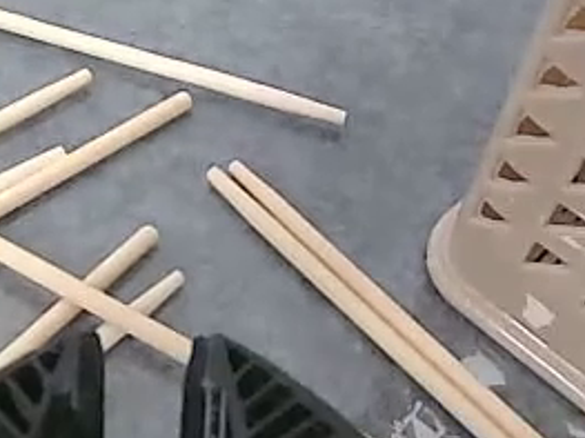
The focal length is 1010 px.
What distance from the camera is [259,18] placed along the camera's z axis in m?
0.306

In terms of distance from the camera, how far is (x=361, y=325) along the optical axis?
0.253m

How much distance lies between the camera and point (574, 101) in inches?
7.86

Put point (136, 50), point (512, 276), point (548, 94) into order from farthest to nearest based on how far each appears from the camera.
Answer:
point (136, 50)
point (512, 276)
point (548, 94)

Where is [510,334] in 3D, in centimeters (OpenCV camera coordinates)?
(5.1, 2.7, 25.5)

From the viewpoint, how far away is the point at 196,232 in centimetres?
26.4

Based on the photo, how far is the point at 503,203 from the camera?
0.765 feet

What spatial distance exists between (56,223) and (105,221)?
1.3 centimetres

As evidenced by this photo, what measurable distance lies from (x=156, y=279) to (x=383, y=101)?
87mm

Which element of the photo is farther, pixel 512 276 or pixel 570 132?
pixel 512 276

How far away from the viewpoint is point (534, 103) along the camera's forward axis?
0.683 ft

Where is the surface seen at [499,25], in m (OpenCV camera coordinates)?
(0.062, -0.058, 0.314)

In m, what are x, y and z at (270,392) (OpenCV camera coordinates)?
(-0.003, 0.020, 0.116)

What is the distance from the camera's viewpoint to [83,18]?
29.8 centimetres

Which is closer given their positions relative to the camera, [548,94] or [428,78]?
[548,94]

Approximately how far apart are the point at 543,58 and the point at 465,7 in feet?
0.398

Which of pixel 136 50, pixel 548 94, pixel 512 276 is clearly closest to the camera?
pixel 548 94

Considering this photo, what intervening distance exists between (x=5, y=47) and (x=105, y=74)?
1.26 inches

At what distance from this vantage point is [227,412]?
0.113 metres

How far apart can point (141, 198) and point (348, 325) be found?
6.3 cm

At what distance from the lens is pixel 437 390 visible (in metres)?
0.246

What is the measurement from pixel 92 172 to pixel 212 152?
0.034 meters
